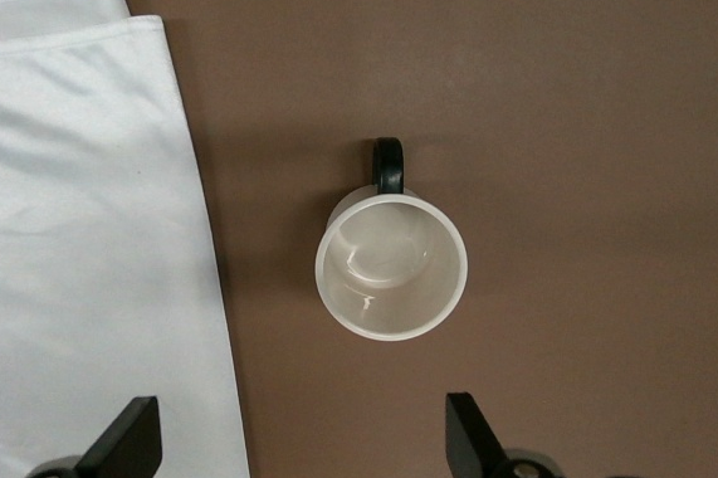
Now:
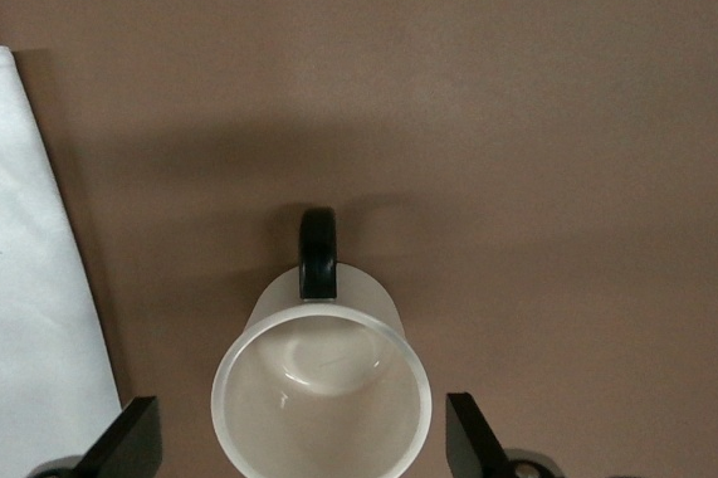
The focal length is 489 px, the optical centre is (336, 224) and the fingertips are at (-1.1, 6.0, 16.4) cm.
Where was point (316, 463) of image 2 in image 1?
[379, 319]
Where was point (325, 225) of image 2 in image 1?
[395, 147]
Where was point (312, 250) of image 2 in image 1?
[386, 162]
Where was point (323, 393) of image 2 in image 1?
[379, 286]
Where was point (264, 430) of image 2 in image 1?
[342, 298]
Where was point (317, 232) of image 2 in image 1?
[389, 150]
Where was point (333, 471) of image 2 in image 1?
[393, 323]
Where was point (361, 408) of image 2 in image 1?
[409, 292]
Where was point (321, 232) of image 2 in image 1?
[392, 151]
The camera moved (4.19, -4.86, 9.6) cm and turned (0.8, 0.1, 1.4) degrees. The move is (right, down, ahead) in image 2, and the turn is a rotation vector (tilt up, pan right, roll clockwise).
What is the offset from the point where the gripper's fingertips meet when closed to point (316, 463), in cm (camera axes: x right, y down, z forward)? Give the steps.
Same point in image 1: (379, 319)
Lens distortion: small
Corrected for the turn = (379, 319) rotated by (-0.8, -0.1, -1.4) degrees = (381, 325)
Parallax in y = 325 - 463 = -138 px
Pixels from centre = 325 - 224 = 101 px
Depth = (focal length * move down - pixels from centre * move ahead) / parallax = (489 * (-4.86) - 101 * 9.6) / (-138) = (-2376.54 - 969.6) / (-138) = -3346.14 / (-138) = 24.2 cm
Right of the camera = (x - centre x) * depth / focal length = (316 - 336) * 24.2 / 489 = -1.0 cm
Down from the camera = (y - centre y) * depth / focal length = (463 - 224) * 24.2 / 489 = 11.8 cm
From the fingertips = (right, down, depth) - fingertips = (-1.0, 11.8, 24.2) - (-1.1, 6.0, 16.4) = (0.1, 5.8, 7.8) cm
Between the fingers? no
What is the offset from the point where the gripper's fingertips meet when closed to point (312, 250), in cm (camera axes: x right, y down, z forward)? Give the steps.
Same point in image 1: (386, 162)
Lens distortion: small
Corrected for the turn = (386, 162) rotated by (-0.8, -0.1, -1.4) degrees = (384, 168)
Parallax in y = 168 - 250 = -82 px
Pixels from centre = 168 - 224 = -56 px
Depth = (focal length * move down - pixels from centre * move ahead) / parallax = (489 * (-4.86) - (-56) * 9.6) / (-82) = (-2376.54 - (-537.6)) / (-82) = -1838.94 / (-82) = 22.4 cm
Right of the camera = (x - centre x) * depth / focal length = (312 - 336) * 22.4 / 489 = -1.1 cm
Down from the camera = (y - centre y) * depth / focal length = (250 - 224) * 22.4 / 489 = 1.2 cm
From the fingertips = (right, down, depth) - fingertips = (-1.1, 1.2, 22.4) - (-1.1, 6.0, 16.4) = (0.0, -4.8, 6.0) cm
Between the fingers? no
